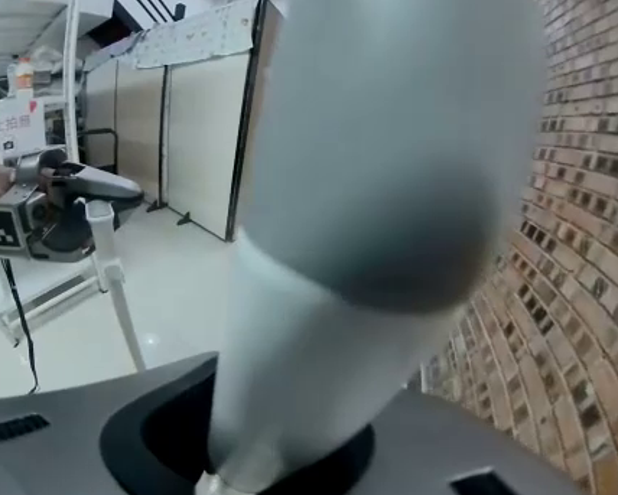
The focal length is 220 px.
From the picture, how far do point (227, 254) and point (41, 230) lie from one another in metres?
1.437

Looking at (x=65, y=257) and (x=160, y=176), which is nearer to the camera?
(x=65, y=257)

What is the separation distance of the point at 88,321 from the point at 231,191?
47.30 inches

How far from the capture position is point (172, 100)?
1350mm

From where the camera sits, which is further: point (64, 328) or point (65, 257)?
point (64, 328)

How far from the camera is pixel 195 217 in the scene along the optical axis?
5.536 ft

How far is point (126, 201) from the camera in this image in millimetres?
178

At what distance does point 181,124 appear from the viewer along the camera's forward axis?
55.56 inches

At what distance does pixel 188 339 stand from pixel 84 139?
3.368m

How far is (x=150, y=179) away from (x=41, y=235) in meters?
2.128

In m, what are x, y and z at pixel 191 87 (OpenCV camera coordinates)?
(-0.796, -1.226, 1.246)

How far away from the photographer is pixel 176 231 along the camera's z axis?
154.8cm

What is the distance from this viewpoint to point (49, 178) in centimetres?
11.8

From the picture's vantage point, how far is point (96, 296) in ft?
2.559

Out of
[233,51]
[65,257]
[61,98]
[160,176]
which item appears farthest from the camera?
[160,176]

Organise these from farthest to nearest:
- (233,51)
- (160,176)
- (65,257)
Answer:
(160,176), (233,51), (65,257)

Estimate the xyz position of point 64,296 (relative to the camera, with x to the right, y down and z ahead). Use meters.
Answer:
(-1.153, 0.251, 0.611)

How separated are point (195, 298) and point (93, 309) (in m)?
0.562

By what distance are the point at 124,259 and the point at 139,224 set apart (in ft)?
1.698

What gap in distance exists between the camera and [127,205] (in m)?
0.181

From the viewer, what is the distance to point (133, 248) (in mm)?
1203

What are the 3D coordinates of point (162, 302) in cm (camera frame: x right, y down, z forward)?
(-75.7, 30.0, 95.3)

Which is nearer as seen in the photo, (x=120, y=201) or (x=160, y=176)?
(x=120, y=201)
